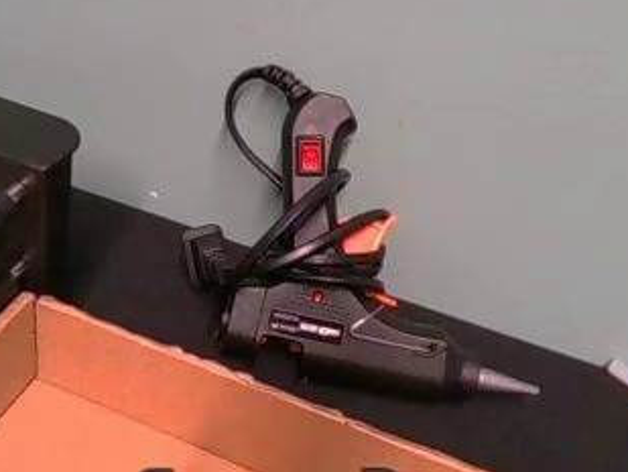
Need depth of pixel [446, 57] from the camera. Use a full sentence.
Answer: In this image, the depth of pixel [446, 57] is roughly 11.9 in.
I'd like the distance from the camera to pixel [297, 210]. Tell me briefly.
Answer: The image puts pixel [297, 210] at a depth of 11.7 in.
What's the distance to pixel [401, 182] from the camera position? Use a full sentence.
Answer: The estimated depth of pixel [401, 182] from the camera is 13.2 in.
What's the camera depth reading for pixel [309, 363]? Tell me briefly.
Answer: Along the camera's viewing axis, pixel [309, 363] is 12.2 in out.
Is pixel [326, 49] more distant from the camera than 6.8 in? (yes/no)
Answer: yes
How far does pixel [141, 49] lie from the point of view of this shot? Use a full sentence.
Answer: The estimated depth of pixel [141, 49] from the camera is 13.5 in.
